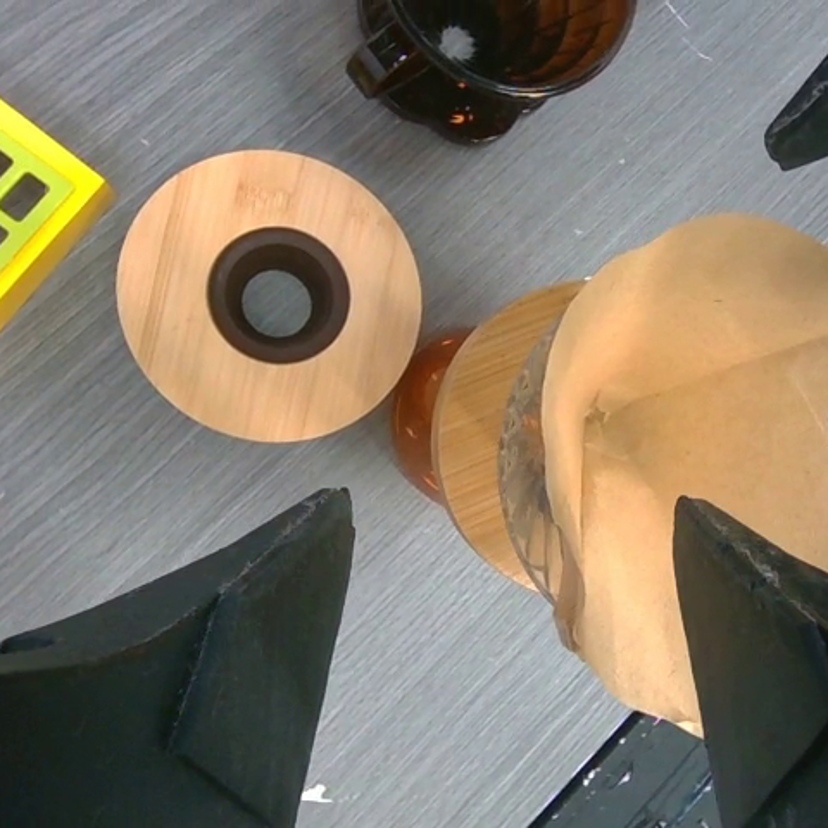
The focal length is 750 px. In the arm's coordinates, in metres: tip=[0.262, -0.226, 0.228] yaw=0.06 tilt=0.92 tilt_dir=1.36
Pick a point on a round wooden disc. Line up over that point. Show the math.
Round wooden disc: at (266, 397)
Spot straight below the gripper: (433, 479)
Gap right in the image ≈ -0.046 m
Gap up in the image ≈ 0.027 m
Image right, in the arm's axes = (cos(yaw), sin(yaw)) = (cos(0.06), sin(0.06)) = (0.998, 0.060)
Image up, in the arm's axes = (-sin(yaw), cos(yaw)) = (-0.060, 0.998)
Move = gap right × image right + gap up × image up = -0.046 × (0.998, 0.060) + 0.027 × (-0.060, 0.998) = (-0.048, 0.024) m
Goal = tip + move = (0.262, -0.226) + (-0.048, 0.024) = (0.214, -0.202) m
Distance to move = √((-0.048)² + 0.024²) = 0.054 m
Already lined up (within 0.02 m)? 0.054 ≥ 0.02, so no
